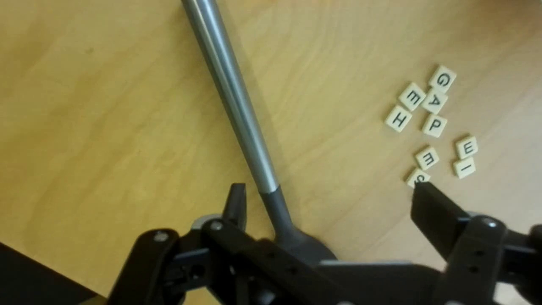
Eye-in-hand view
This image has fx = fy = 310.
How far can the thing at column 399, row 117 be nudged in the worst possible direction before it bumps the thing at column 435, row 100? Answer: around 1.2 centimeters
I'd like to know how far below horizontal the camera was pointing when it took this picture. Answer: around 67°
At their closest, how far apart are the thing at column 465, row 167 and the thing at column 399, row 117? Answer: around 7.4 centimeters
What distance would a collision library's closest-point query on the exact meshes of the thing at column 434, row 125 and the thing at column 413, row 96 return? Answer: around 1.8 centimeters
